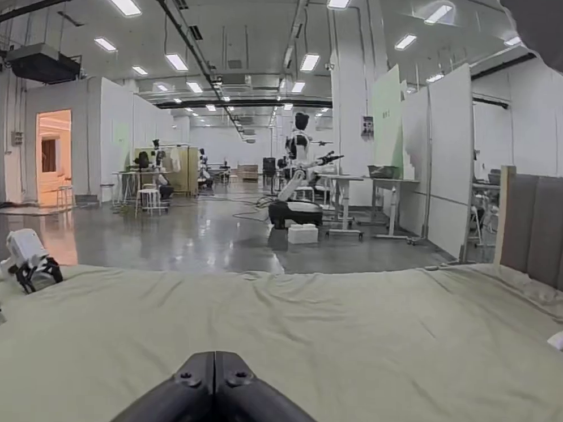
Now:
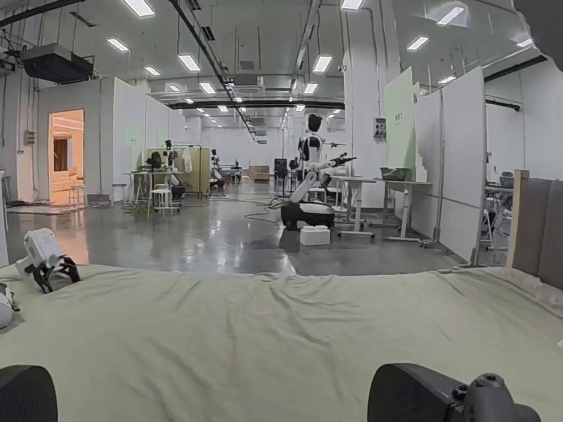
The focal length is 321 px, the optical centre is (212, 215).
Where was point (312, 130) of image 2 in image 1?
[300, 129]
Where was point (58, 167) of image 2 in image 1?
[46, 168]
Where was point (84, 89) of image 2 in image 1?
[71, 89]
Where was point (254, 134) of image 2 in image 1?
[242, 133]
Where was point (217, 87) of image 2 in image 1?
[204, 86]
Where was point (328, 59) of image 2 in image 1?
[315, 57]
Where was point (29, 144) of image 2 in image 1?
[16, 145]
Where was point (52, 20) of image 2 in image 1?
[39, 20]
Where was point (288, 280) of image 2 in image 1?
[271, 278]
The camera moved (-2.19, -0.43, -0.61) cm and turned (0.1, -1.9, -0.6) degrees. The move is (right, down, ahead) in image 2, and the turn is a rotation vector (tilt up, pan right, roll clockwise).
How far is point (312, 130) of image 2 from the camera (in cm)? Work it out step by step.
In image 1: (300, 129)
Lens distortion: too large to triangulate
Depth by eye: about 398.6 cm
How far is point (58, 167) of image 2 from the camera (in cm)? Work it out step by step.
In image 1: (46, 168)
Lens distortion: too large to triangulate
Depth by eye: about 701.2 cm
